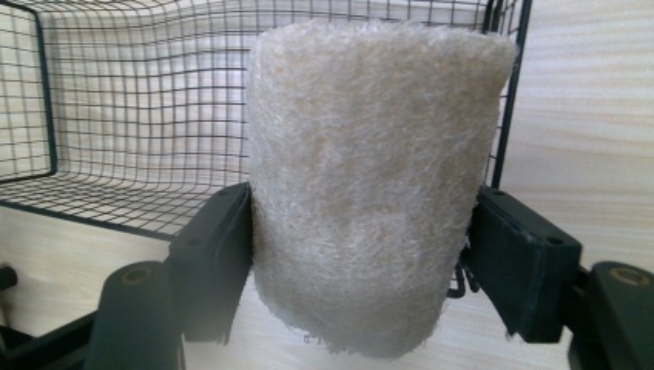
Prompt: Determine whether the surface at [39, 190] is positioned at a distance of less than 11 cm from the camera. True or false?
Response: false

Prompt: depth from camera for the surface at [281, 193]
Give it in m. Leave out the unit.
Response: 0.075

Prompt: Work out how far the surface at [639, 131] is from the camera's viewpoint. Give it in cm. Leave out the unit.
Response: 18.2

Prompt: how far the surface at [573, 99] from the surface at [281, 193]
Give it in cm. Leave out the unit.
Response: 19.5

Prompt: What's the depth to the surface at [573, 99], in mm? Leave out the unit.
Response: 189

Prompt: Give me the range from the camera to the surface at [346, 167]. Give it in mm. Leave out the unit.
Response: 69

